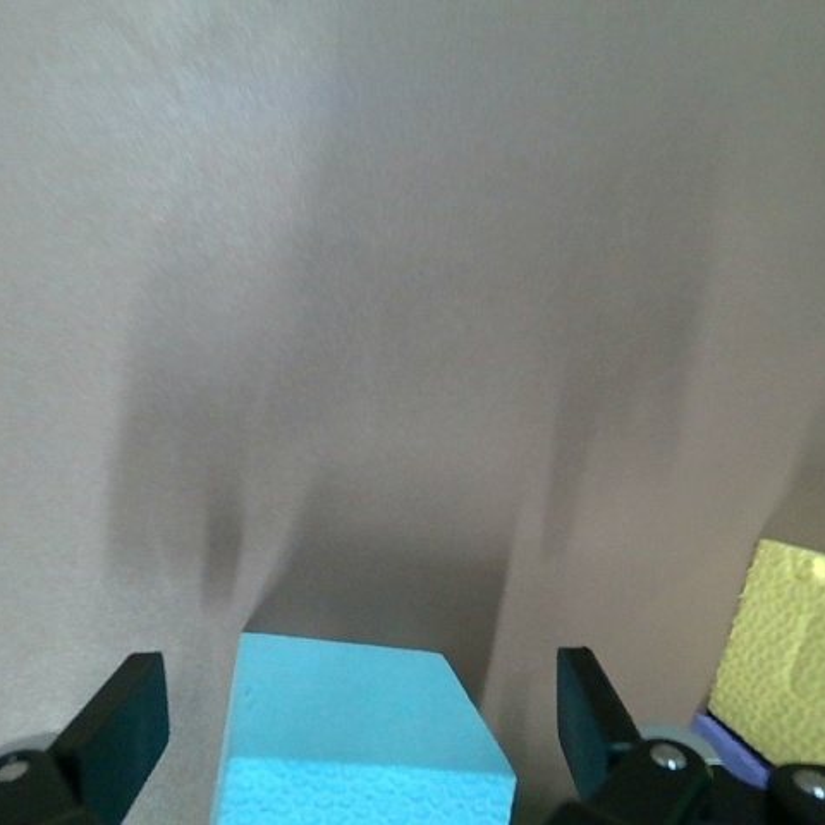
1. Vertical misalignment, gripper frame, to the light blue block: how much and which way?
0.4 cm down
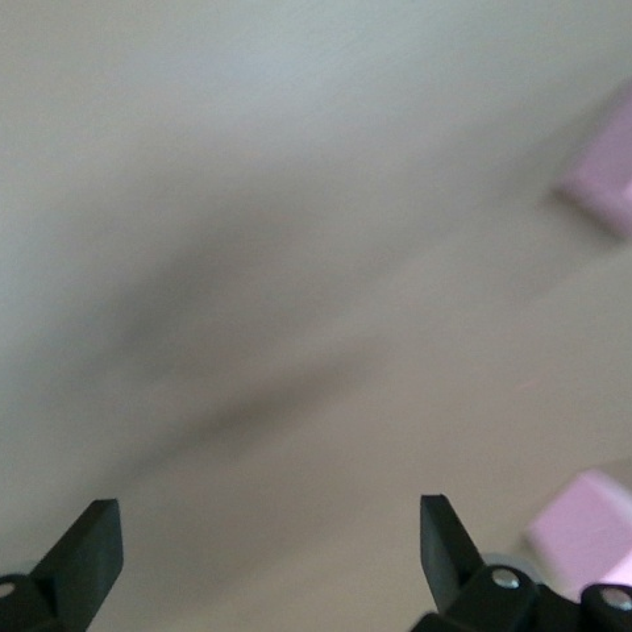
2. Vertical misalignment, gripper frame, to the pink block at 597,533: how much and which way?
a. 9.2 cm down
b. 9.2 cm up
a
